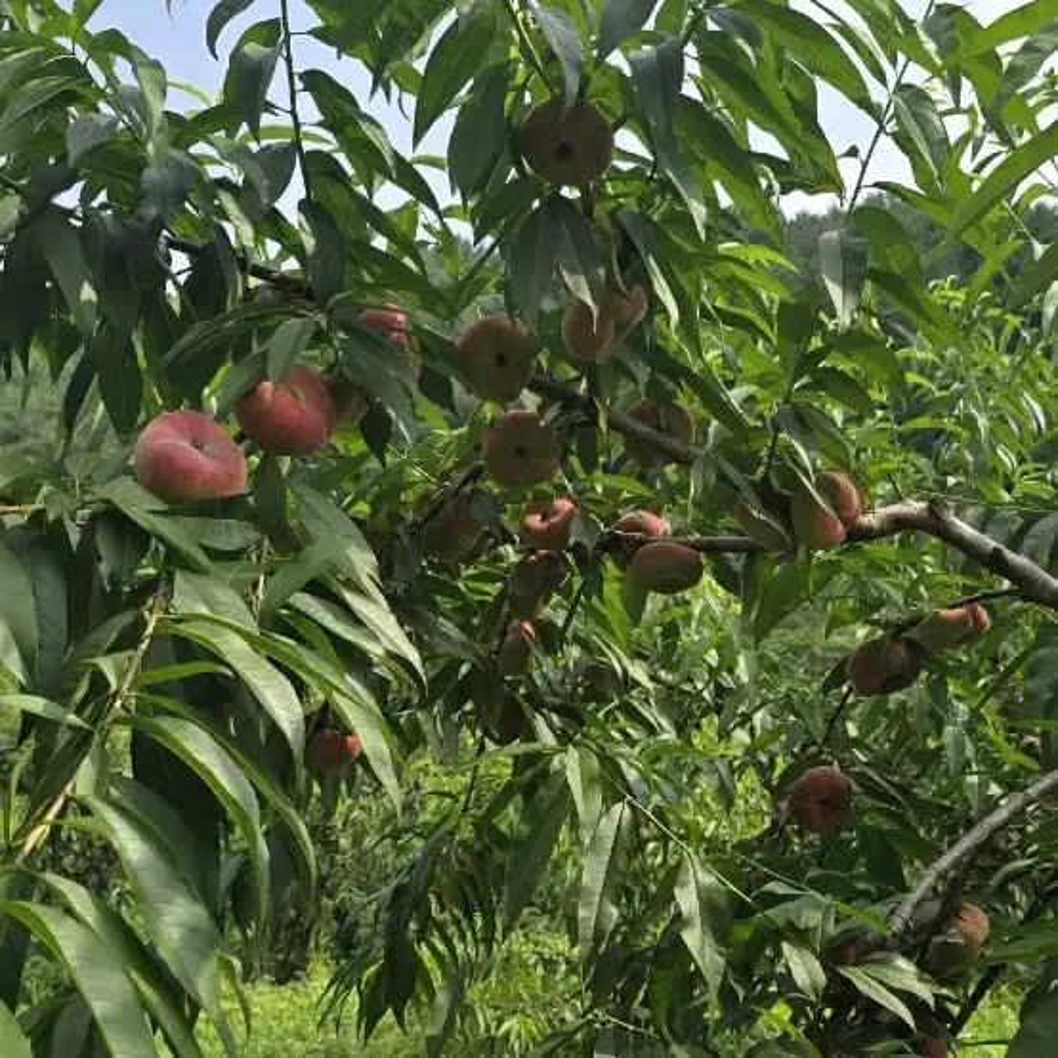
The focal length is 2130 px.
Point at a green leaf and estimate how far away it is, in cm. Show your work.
Pixel: (169, 911)
Edge pixels: (107, 801), (237, 1053)
Size in the image = sqrt((237 - 107)^2 + (1053 - 801)^2) = 284 px
Physical size ≈ 13.0 cm
Distance = focal length * physical size / size in the image = 2130 * 13.0 / 284 = 97.5 cm
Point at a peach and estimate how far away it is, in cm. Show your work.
Pixel: (188, 459)
Edge pixels: (136, 444), (245, 474)
Size in the image = sqrt((245 - 136)^2 + (474 - 444)^2) = 113 px
Physical size ≈ 7.7 cm
Distance = focal length * physical size / size in the image = 2130 * 7.7 / 113 = 145.1 cm
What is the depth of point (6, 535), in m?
1.304
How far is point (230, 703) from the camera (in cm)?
134.5
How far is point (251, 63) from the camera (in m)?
1.531
